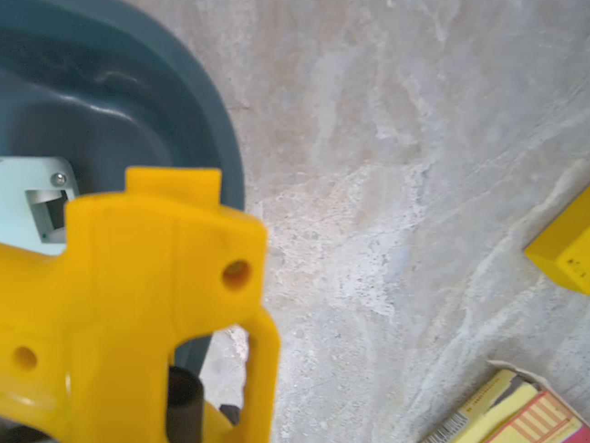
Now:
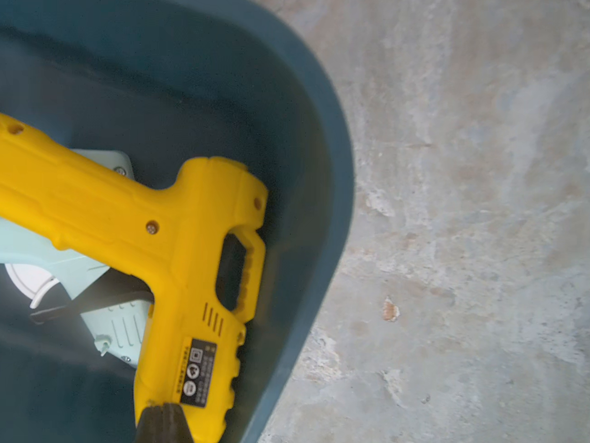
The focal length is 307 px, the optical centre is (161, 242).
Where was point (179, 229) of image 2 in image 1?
moved
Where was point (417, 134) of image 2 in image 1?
[236, 97]
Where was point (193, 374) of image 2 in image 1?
moved
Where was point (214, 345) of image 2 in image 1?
moved
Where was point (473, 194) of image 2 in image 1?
[289, 156]
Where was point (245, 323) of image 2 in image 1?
moved
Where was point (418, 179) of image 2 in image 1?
[241, 140]
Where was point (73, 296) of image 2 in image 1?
moved
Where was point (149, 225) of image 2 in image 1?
moved
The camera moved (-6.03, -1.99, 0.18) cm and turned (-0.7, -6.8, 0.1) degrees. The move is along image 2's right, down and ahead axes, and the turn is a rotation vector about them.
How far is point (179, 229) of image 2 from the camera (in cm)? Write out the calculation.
Match in image 1: it moved, so can't triangulate
Depth by eye ≈ 10.0 cm
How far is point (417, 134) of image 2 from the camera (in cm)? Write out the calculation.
Match in image 1: (236, 97)
Lens distortion: small, but non-square pixels can throw off triangulation
Depth by eye ≈ 13.2 cm
